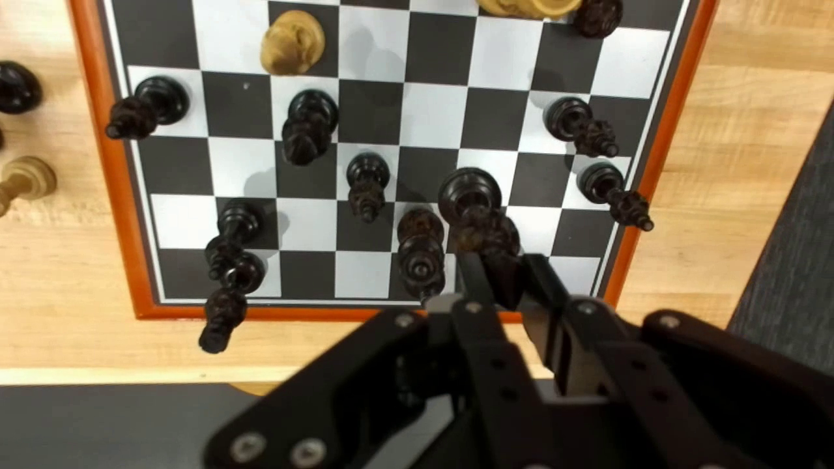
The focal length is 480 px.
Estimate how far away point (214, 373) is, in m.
0.408
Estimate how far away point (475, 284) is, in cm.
14.2
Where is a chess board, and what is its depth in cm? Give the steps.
Location: (441, 73)
Endpoints: (102, 159), (662, 159)
Span in the image = 662 - 102 = 560 px
Physical span ≈ 37.1 cm
Depth = focal length · physical span / span in the image = 480 · 37.1 / 560 = 31.8 cm
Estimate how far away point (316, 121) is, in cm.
24.7
